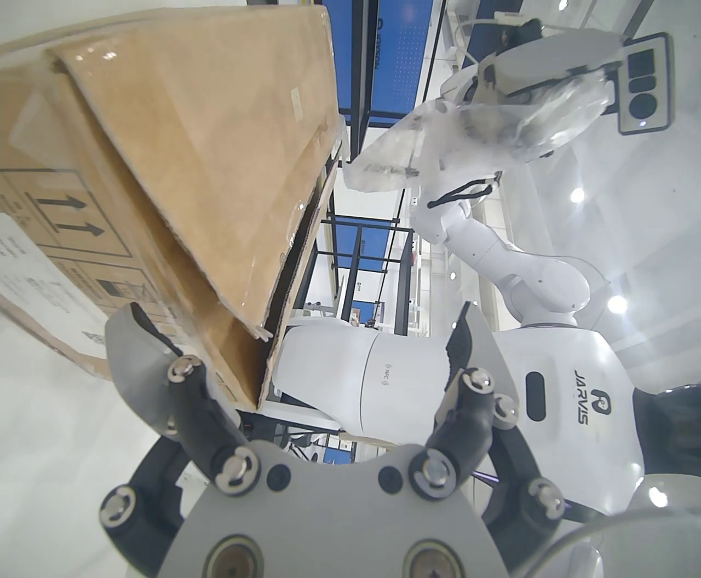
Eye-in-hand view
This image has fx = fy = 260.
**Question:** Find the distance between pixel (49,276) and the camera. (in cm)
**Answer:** 10.9 cm

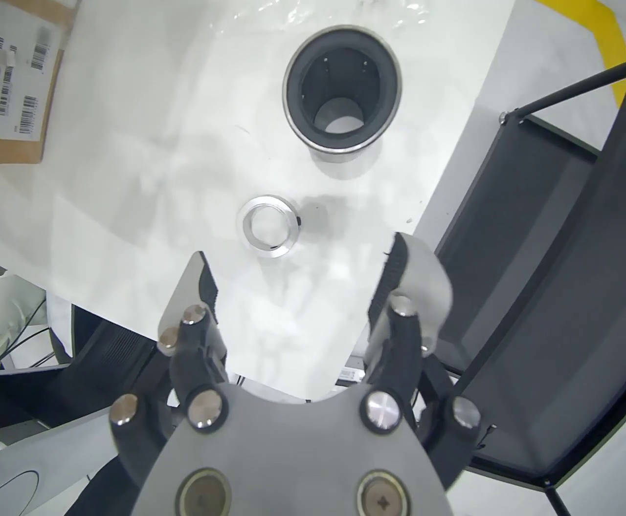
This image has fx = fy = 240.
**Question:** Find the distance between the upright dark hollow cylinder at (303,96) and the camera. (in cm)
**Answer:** 10.6 cm

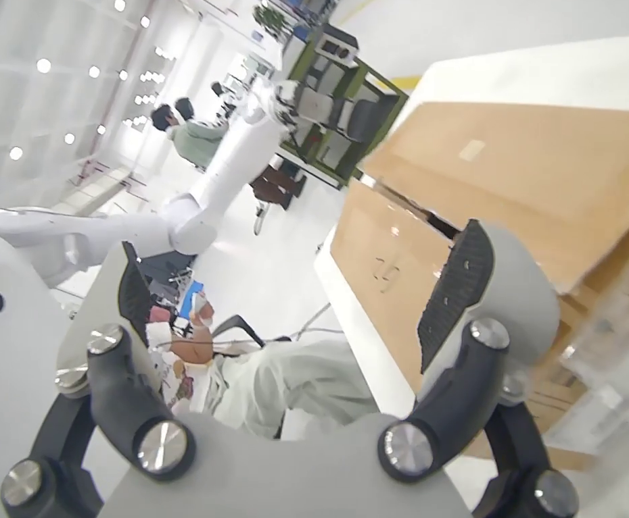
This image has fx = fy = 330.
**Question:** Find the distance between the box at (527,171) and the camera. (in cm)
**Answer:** 22.9 cm

